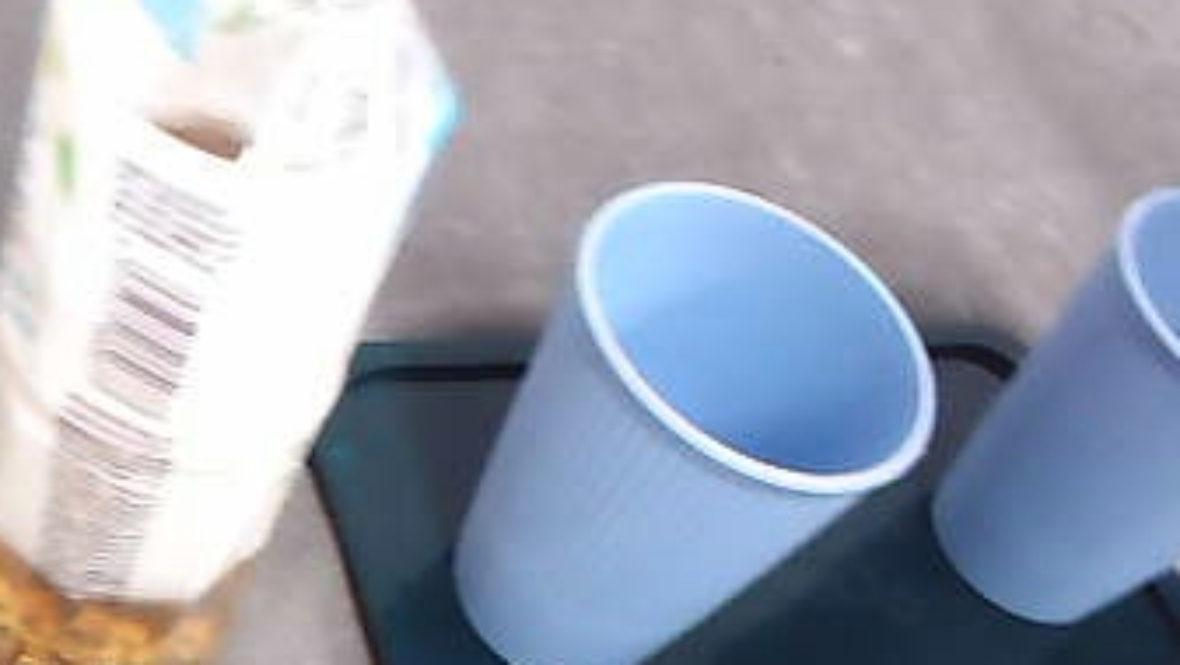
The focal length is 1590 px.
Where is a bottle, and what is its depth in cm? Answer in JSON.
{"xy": [239, 120], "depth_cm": 23.3}
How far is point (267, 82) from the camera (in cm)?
23.1
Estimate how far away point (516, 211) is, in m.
0.499
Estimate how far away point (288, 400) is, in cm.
27.2
